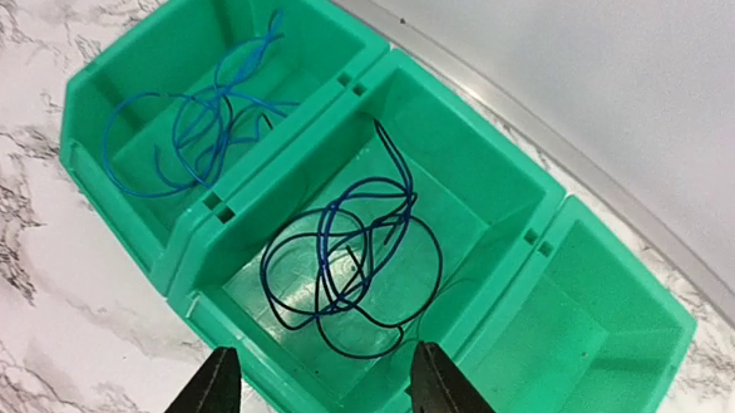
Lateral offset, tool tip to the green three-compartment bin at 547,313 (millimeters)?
146 millimeters right.
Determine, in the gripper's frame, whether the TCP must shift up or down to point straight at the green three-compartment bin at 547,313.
Down.
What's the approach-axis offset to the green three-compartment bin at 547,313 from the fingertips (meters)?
0.109 meters.
